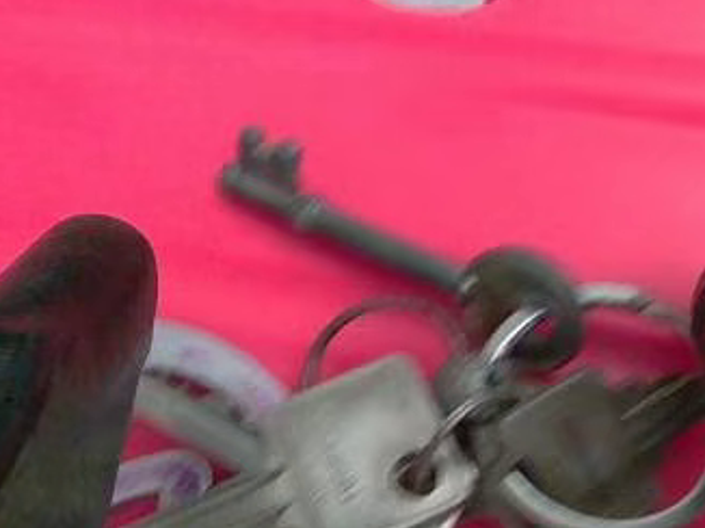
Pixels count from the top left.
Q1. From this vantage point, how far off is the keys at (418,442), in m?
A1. 0.106 m

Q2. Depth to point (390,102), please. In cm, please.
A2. 14.1 cm

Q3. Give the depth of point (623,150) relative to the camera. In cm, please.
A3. 12.9 cm

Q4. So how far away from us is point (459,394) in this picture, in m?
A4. 0.107 m

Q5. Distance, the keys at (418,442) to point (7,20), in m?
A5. 0.119 m

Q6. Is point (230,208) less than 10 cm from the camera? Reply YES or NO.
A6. NO

